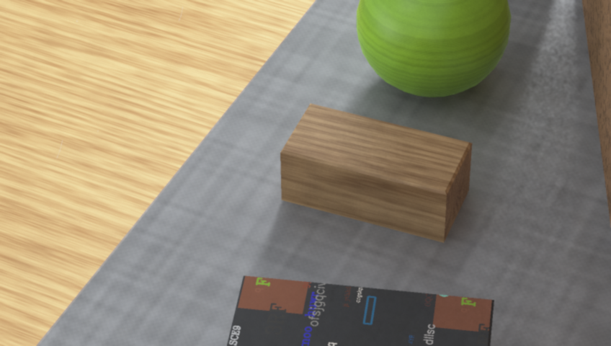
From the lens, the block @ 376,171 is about 25.7 inches away.
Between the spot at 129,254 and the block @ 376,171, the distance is 3.8 inches.
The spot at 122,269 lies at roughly 25.7 inches from the camera.
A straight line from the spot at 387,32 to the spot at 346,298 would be 5.5 inches long.
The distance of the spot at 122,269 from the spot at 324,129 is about 3.7 inches.
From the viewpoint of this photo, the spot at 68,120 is 72.5 inches away.
